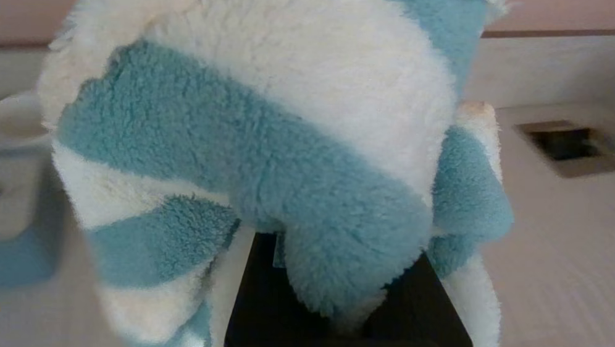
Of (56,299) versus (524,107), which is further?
(524,107)

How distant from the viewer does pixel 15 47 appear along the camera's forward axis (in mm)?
455

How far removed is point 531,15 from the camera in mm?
629

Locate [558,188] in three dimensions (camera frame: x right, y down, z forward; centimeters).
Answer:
(39.0, 2.3, 63.9)

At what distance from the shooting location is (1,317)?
0.380m

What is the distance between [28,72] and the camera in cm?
46.8

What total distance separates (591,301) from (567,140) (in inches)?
12.02

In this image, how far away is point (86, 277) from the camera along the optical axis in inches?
16.48

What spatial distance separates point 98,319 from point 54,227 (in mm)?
108

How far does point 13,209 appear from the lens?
36.4 cm

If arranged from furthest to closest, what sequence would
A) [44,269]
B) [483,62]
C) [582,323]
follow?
[483,62], [582,323], [44,269]

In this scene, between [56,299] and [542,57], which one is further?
[542,57]

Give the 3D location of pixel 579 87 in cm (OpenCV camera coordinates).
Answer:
(51.2, -16.2, 77.1)

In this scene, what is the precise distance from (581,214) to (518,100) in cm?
24.4

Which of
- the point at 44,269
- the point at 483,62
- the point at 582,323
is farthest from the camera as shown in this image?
the point at 483,62

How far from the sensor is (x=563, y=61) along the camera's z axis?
70.9 centimetres

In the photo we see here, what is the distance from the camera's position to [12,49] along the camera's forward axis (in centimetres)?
45.3

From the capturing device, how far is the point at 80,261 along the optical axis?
42.9 cm

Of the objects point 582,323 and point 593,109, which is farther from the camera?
point 593,109

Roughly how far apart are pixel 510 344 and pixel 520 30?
476 millimetres

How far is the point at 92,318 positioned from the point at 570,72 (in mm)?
837

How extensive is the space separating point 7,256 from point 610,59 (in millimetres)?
945

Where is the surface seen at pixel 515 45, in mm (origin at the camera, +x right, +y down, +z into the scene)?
(331, -204, 645)
